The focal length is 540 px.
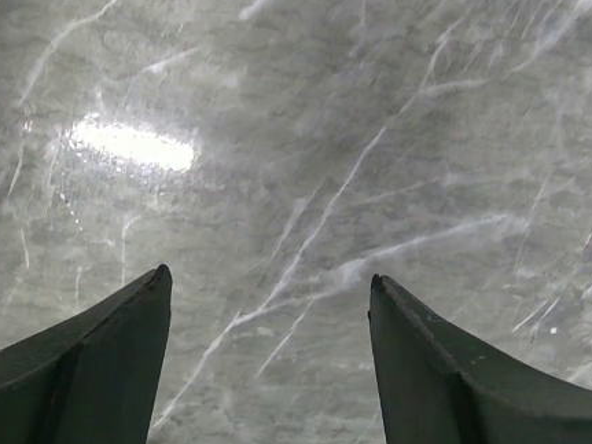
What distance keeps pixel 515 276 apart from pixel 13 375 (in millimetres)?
256

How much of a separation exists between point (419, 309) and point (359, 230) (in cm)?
15.0

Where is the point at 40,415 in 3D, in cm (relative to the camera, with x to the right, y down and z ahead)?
(-3.5, 2.7, 7.3)

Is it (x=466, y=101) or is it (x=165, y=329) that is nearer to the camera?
(x=165, y=329)

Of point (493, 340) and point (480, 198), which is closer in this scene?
point (480, 198)

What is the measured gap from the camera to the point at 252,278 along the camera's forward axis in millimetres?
271

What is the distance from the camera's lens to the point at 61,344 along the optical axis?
0.298ft

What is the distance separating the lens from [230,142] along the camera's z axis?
0.24 meters

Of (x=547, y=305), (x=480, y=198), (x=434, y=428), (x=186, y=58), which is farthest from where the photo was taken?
(x=547, y=305)

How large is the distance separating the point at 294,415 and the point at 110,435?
8.75 inches

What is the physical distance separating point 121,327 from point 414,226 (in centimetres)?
18.4

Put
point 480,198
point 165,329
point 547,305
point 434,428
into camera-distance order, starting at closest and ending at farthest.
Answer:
1. point 434,428
2. point 165,329
3. point 480,198
4. point 547,305

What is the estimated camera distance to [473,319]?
0.947ft

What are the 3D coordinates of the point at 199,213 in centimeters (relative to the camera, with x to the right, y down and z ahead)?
(-4.6, -0.4, 25.5)

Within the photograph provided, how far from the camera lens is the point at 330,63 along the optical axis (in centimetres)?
23.0

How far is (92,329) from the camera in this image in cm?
9.8

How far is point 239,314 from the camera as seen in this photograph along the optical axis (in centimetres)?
27.9

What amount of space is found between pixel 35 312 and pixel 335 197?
0.16 meters

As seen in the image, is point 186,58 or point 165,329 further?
point 186,58

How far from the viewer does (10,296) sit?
268mm

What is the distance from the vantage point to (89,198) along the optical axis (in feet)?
0.82

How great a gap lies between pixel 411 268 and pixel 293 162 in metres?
0.08

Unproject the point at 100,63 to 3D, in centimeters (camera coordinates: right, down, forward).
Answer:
(-8.2, -6.7, 22.5)
